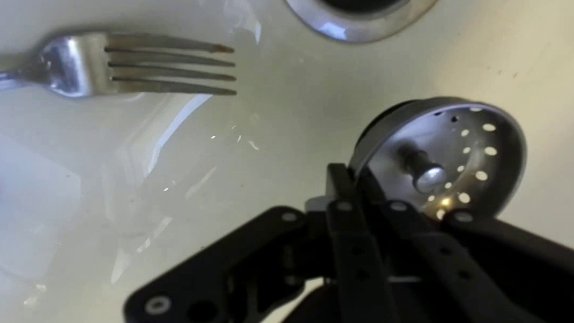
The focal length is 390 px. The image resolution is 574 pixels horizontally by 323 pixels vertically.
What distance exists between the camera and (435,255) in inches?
3.81

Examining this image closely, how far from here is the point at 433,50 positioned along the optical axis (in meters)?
0.23

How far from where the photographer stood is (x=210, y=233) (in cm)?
22.9

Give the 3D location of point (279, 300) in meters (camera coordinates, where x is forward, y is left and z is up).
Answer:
(0.119, 0.002, -0.042)

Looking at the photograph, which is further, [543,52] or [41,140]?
[543,52]

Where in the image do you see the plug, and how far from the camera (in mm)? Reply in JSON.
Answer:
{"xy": [486, 155], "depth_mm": 179}

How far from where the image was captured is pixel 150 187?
19.9 centimetres

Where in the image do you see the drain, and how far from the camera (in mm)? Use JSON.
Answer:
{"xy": [357, 21], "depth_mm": 199}

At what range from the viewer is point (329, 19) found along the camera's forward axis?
19.3cm

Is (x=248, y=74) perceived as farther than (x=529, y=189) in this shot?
No

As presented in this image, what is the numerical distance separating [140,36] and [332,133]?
0.385 ft

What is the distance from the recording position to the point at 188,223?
0.22m

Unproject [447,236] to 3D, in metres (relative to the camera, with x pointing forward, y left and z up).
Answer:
(0.106, -0.042, -0.020)

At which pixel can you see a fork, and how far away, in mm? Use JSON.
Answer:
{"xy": [73, 65], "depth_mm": 152}

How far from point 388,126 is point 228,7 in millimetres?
86

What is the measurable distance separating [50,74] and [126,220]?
0.08 m

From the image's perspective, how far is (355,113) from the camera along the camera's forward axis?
22.7 centimetres

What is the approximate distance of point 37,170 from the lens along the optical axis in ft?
0.56

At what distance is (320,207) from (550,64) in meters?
0.21
